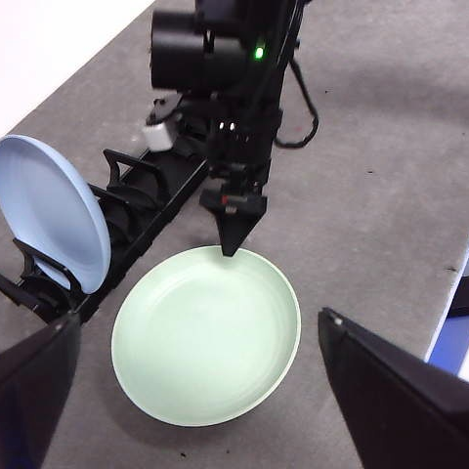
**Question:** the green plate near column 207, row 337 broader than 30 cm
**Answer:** no

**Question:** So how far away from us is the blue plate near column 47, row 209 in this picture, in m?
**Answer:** 0.546 m

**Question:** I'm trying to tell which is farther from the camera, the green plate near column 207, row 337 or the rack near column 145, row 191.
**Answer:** the rack

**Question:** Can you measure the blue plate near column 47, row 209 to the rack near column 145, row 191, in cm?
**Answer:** 13.8 cm

